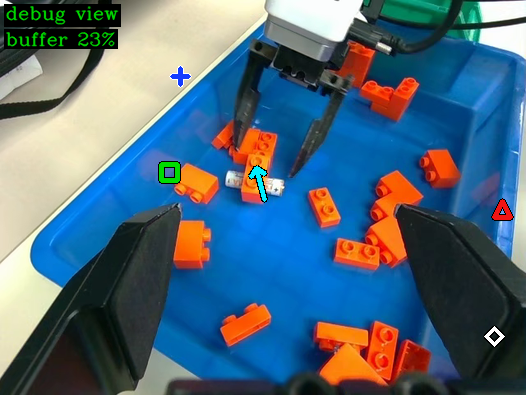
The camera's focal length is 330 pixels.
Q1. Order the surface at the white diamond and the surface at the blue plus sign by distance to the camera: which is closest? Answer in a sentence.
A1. Looking at the surface at the white diamond and the surface at the blue plus sign, the camera sits closer to the surface at the white diamond.

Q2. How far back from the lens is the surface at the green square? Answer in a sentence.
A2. Along the camera's viewing axis, the surface at the green square is 24.0 centimeters out.

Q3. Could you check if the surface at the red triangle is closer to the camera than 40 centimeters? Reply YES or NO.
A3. YES

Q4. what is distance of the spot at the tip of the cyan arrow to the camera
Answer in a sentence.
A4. As far as I can tell, the spot at the tip of the cyan arrow is 24.3 centimeters from the camera.

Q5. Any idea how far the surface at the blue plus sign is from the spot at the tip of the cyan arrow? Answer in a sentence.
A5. As the crow flies, the surface at the blue plus sign to the spot at the tip of the cyan arrow is 16.5 centimeters.

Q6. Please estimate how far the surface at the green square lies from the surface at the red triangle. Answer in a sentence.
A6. Between the surface at the green square and the surface at the red triangle, the distance is 21.6 centimeters.

